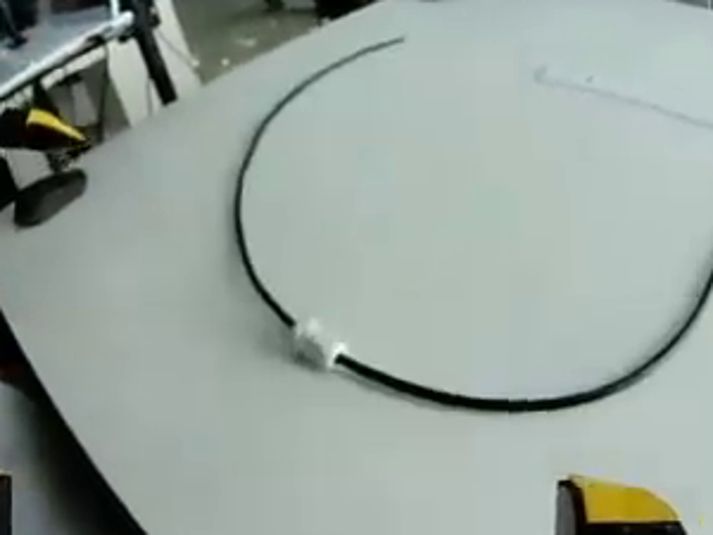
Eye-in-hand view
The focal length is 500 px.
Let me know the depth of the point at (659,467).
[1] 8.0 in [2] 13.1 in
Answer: 1
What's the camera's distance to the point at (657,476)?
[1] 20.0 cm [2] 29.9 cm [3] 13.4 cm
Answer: 1
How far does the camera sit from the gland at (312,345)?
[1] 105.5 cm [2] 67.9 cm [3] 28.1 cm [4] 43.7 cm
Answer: 3
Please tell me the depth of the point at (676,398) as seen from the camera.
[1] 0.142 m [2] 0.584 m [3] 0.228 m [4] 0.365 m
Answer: 3
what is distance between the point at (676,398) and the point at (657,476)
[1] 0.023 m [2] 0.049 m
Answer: 2
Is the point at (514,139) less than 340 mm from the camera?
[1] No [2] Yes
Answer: 1
